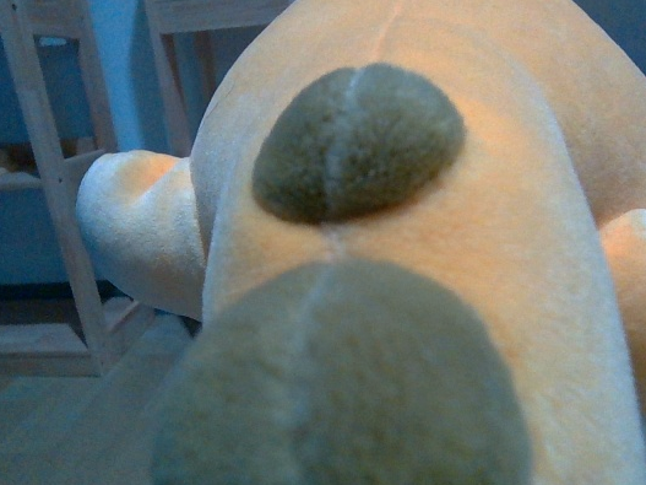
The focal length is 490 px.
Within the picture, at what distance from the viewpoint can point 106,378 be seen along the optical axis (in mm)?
1124

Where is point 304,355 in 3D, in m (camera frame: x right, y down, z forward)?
(-0.002, 0.014, 0.061)

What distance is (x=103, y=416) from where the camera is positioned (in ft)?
3.294

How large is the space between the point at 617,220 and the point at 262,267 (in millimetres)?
80

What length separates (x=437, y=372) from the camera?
0.199ft

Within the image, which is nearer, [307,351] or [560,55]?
[307,351]

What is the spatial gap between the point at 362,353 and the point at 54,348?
1.294 metres

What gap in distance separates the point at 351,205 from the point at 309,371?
2.5 centimetres

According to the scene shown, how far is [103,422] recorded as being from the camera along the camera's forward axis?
985 mm

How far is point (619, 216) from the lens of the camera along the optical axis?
105mm

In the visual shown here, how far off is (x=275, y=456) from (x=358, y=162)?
0.130 ft

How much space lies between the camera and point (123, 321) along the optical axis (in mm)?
1185

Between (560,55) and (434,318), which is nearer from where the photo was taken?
(434,318)

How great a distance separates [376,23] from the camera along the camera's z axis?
0.099 m

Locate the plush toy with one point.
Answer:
(499, 206)

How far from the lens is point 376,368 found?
0.060m

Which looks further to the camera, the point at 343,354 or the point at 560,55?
the point at 560,55

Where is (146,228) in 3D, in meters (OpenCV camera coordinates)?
(-0.044, -0.003, 0.122)
